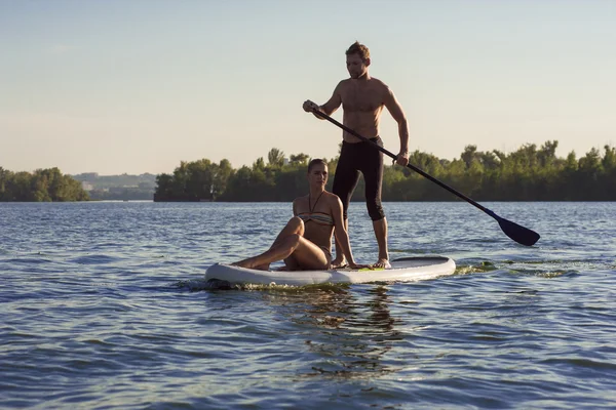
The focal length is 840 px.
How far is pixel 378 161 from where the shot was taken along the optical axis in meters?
10.4

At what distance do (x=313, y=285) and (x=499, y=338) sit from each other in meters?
3.29

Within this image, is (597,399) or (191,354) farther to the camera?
(191,354)

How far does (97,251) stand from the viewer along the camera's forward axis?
59.1 feet

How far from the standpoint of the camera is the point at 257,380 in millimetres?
5398

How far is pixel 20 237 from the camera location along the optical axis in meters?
24.7

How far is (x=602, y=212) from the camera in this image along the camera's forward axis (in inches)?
2128

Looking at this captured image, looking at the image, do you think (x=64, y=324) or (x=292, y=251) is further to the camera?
(x=292, y=251)

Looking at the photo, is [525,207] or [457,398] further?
[525,207]

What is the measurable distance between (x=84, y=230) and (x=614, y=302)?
24.5 metres

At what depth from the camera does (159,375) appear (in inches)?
218

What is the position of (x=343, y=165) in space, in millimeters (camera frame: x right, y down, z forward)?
(445, -497, 10500)

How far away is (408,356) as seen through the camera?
20.2 ft

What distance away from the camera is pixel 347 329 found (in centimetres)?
726

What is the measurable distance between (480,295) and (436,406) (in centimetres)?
500

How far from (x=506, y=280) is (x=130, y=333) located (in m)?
6.21

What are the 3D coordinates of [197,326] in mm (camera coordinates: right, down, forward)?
(-971, 1070, 7348)

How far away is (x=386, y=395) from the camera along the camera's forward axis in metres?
5.08

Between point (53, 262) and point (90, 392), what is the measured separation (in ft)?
33.6

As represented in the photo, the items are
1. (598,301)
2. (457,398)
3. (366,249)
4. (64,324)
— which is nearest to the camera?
(457,398)

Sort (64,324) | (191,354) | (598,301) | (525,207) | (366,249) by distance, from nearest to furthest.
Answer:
(191,354) < (64,324) < (598,301) < (366,249) < (525,207)

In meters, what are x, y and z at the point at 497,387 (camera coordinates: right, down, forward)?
(1.20, 1.16, 5.28)

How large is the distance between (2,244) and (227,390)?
56.0 ft
